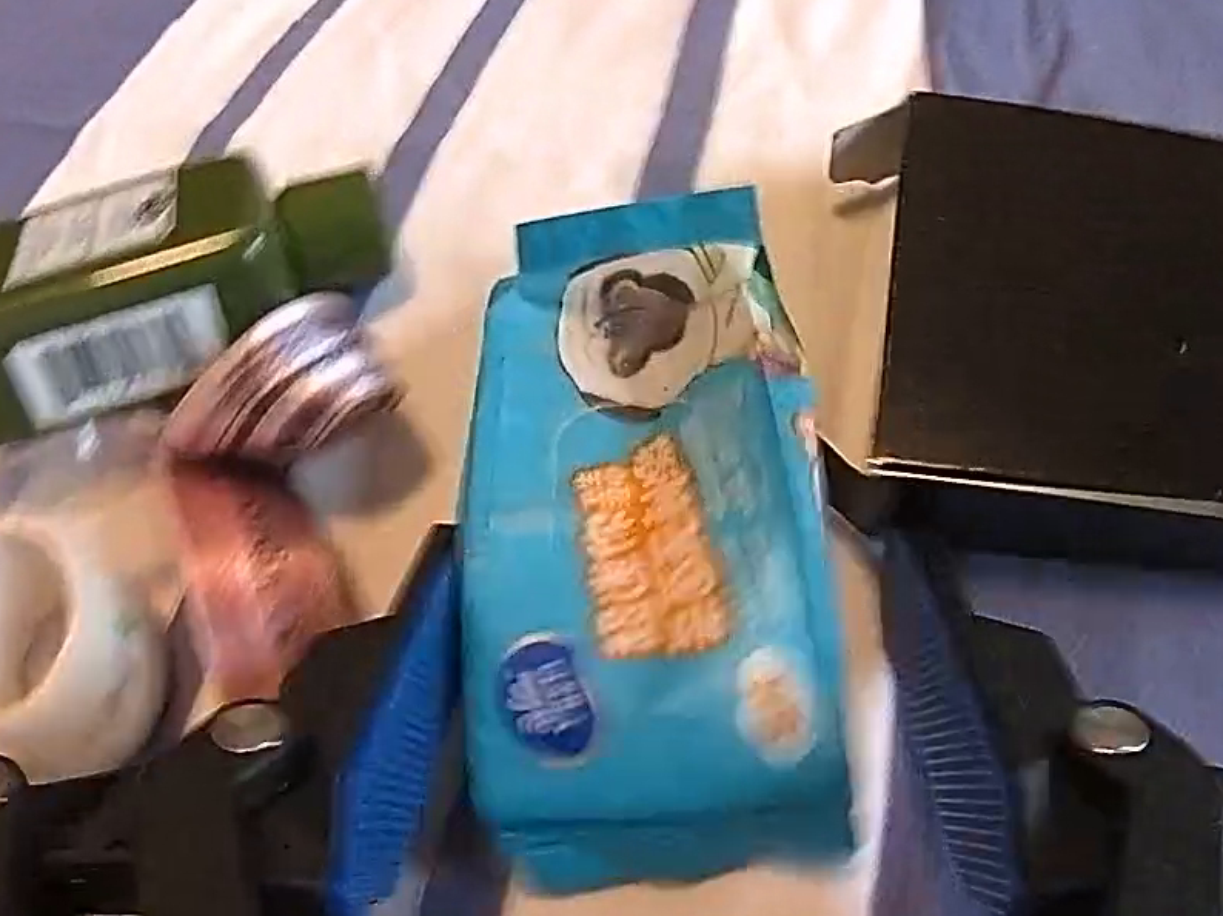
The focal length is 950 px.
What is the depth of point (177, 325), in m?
0.130
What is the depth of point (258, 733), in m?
0.073
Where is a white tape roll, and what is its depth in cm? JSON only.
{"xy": [36, 648], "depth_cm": 10.3}
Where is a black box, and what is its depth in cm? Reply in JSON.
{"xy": [1114, 370], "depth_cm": 11.7}
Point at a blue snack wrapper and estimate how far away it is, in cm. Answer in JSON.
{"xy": [652, 648], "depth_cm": 9.7}
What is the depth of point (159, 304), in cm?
12.8
